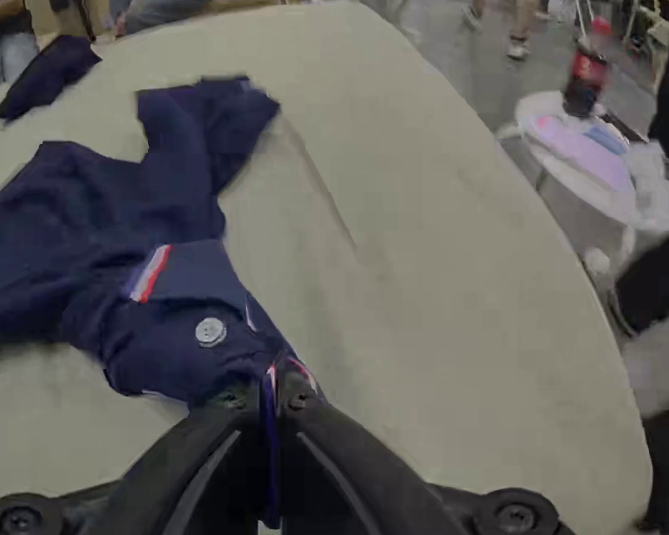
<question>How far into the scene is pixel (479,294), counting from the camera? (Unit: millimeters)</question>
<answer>266 mm</answer>
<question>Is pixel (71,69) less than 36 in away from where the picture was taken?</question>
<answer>yes</answer>
